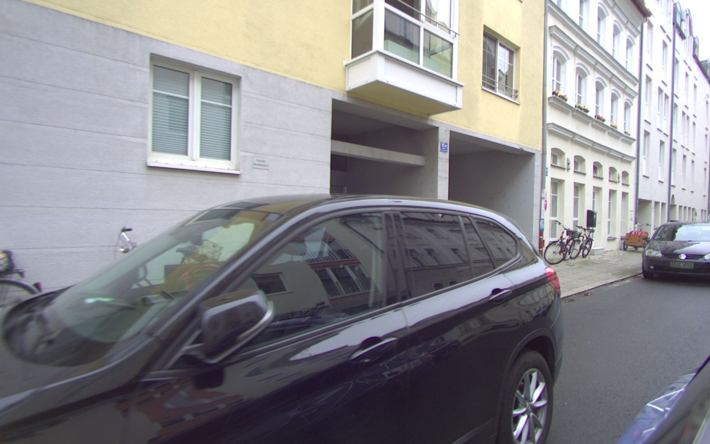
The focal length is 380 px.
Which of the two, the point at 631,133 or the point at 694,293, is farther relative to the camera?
the point at 631,133

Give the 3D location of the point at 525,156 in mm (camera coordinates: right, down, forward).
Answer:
(5087, -1863, 11186)

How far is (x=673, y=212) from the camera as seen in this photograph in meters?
24.7

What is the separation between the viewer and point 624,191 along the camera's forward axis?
54.5ft

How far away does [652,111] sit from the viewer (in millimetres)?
19795

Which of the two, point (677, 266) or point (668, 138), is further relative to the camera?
point (668, 138)

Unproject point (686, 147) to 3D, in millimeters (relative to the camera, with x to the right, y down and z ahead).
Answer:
(22111, -4753, 25169)

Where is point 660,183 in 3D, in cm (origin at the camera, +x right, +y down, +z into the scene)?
(1690, -204, 2089)

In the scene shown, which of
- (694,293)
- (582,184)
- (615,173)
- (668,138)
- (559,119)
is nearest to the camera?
(694,293)

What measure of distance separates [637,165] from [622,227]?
3552 mm

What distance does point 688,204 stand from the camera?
86.2 ft

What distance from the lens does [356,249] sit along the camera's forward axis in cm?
339

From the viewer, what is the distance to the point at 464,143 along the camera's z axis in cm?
1121

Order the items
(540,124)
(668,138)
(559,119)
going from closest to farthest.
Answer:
(540,124)
(559,119)
(668,138)

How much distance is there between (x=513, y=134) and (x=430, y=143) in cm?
320

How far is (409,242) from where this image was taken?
9.37 feet

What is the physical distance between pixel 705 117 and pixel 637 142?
61.8 ft

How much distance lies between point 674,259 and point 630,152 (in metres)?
9.70

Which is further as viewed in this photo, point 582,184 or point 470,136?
point 582,184

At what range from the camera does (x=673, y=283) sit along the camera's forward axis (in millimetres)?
9046

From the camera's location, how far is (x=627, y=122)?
1695 centimetres

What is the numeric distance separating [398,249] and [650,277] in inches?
378

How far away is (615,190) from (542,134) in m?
7.94
